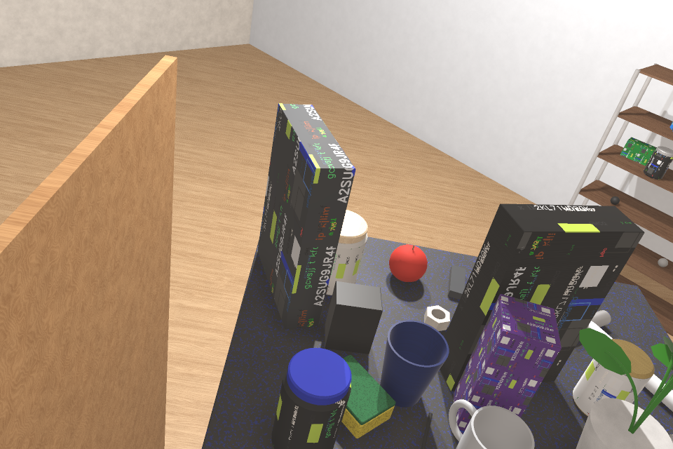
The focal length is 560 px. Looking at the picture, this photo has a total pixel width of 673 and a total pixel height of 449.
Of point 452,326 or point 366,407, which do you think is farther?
point 452,326

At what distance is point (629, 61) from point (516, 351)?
2.692 meters

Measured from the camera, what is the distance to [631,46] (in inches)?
110.92

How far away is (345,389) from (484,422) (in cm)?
21.2

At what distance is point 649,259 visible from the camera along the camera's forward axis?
2.716 meters

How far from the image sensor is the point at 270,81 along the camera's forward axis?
424.6 centimetres

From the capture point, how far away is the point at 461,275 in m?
1.055

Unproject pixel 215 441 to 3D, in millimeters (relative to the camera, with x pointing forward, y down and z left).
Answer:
(695, 268, 149)

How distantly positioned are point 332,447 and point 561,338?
375 mm

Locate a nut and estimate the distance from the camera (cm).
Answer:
(437, 318), 96.2 cm

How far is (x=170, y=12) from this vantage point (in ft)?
13.772

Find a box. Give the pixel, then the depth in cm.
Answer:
[303, 212], 76.9 cm

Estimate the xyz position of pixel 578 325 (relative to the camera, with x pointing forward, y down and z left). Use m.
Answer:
(0.817, 0.146, -0.350)

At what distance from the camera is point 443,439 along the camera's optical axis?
0.762 metres

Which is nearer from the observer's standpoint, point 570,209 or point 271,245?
point 570,209

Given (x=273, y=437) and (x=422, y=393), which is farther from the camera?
(x=422, y=393)

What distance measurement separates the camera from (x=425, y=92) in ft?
12.304

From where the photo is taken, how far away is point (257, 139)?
134.78 inches

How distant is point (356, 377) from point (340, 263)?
0.203 m
